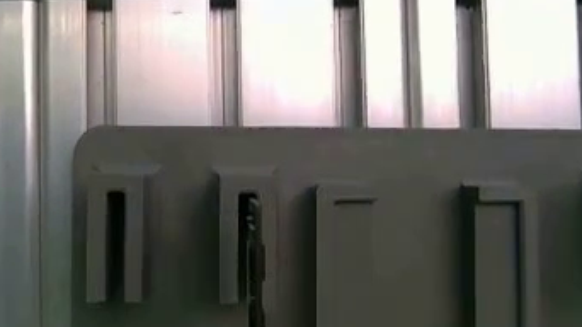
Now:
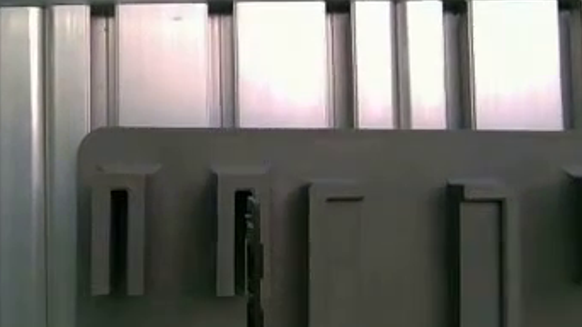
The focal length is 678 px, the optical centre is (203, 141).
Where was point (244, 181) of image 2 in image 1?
[248, 183]
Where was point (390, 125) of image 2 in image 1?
[400, 124]
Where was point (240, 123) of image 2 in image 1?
[244, 122]
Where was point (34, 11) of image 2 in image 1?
[28, 4]
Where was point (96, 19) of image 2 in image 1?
[93, 13]
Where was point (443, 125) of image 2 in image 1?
[456, 123]
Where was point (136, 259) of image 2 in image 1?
[135, 264]
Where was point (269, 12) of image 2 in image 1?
[274, 6]
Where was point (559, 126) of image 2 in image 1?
[577, 125]
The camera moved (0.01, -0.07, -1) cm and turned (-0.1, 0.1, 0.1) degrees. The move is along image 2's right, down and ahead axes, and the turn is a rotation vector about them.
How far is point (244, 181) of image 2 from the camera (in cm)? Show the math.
In image 1: (248, 183)
Lens distortion: small
Corrected for the turn = (248, 183) rotated by (0.1, -0.1, -0.1) degrees = (247, 182)
Parallax in x = 247 - 244 = 3 px, too small to triangulate
Estimated depth: about 20.4 cm
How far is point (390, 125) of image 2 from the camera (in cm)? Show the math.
In image 1: (400, 124)
Lens distortion: small
Corrected for the turn = (400, 124) rotated by (0.1, -0.1, -0.1) degrees = (399, 122)
Parallax in x = 399 - 390 = 9 px, too small to triangulate
Estimated depth: about 22.3 cm
